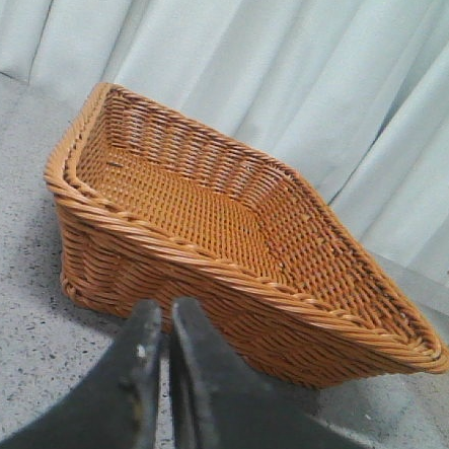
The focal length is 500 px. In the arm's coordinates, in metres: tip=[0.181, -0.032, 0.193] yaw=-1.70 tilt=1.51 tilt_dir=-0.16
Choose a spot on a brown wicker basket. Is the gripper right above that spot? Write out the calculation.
Brown wicker basket: at (235, 238)
Spot straight below the gripper: below the picture
Offset right in the picture ~ 0.120 m
Offset up in the picture ~ 0.308 m
Picture right, in the arm's axes = (cos(yaw), sin(yaw)) = (cos(-1.70), sin(-1.70)) = (-0.129, -0.992)
Picture up, in the arm's axes = (-sin(yaw), cos(yaw)) = (0.992, -0.129)
Move = offset right * picture right + offset up * picture up = 0.120 * (-0.129, -0.992) + 0.308 * (0.992, -0.129) = (0.290, -0.159) m
Goal = tip + move = (0.181, -0.032) + (0.290, -0.159) = (0.471, -0.191) m
Length of the move = sqrt(0.290**2 + (-0.159)**2) = 0.331 m
Lined up (within 0.02 m)? 0.331 >= 0.02, so no
